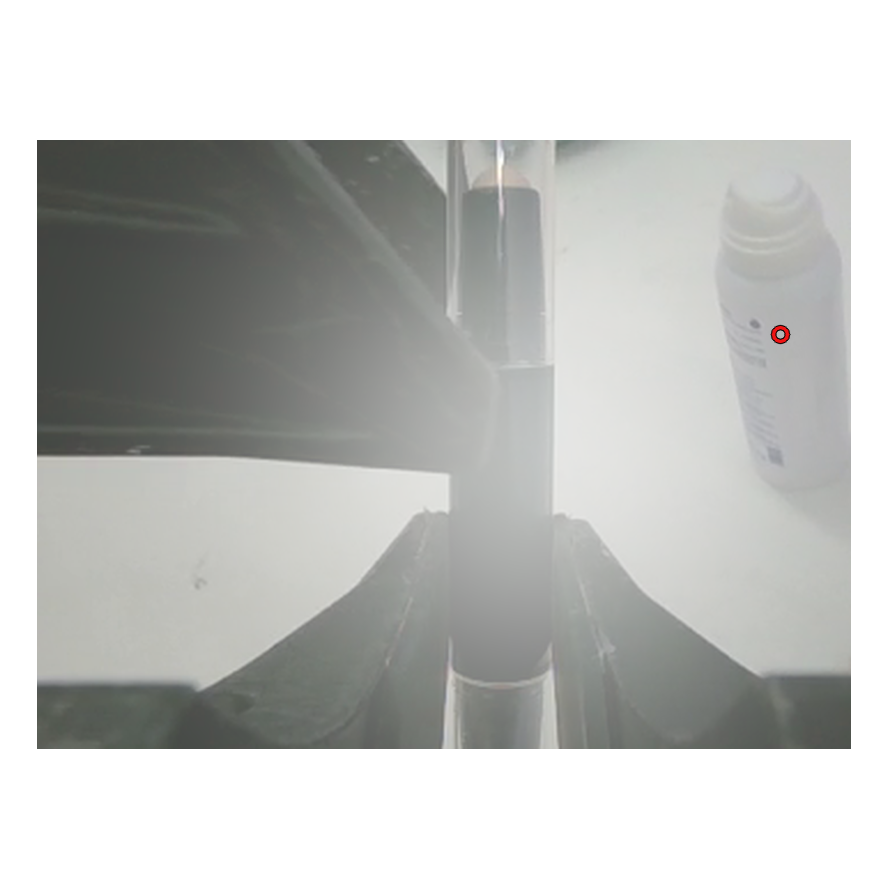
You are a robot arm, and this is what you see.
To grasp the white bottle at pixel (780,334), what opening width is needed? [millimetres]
42

